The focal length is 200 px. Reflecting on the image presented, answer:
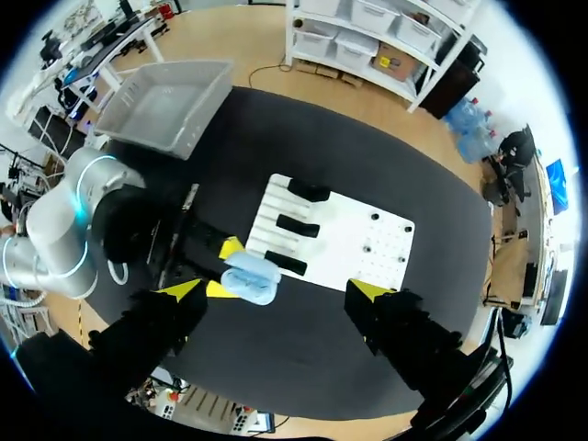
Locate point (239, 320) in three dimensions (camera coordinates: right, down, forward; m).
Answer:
(-0.075, 0.184, 0.298)

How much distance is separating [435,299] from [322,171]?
37.8cm

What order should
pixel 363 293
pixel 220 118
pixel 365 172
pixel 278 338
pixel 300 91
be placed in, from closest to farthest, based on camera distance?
1. pixel 363 293
2. pixel 278 338
3. pixel 365 172
4. pixel 220 118
5. pixel 300 91

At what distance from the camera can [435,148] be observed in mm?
1197

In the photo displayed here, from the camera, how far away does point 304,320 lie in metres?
0.298

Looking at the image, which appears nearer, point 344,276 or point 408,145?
point 344,276

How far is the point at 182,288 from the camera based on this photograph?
0.086 metres

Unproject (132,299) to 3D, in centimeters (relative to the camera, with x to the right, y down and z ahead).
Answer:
(-6.6, 3.8, 6.1)

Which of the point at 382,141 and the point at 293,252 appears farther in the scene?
the point at 382,141

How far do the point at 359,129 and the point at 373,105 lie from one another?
1265 millimetres

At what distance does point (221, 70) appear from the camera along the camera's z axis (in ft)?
1.097

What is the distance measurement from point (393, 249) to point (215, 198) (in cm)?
34.0

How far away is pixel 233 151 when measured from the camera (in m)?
0.355

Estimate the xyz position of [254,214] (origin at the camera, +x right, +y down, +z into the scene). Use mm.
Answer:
(-49, 0, 332)

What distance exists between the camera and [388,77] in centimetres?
113.4

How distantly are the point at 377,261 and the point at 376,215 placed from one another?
0.270 feet

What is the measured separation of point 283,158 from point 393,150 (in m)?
0.243

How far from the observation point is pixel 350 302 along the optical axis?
0.316ft

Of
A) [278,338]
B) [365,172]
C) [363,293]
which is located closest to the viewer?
[363,293]

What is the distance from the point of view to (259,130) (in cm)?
36.3

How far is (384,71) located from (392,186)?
149.6 cm

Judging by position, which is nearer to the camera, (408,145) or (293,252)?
(293,252)

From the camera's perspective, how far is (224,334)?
11.48 inches
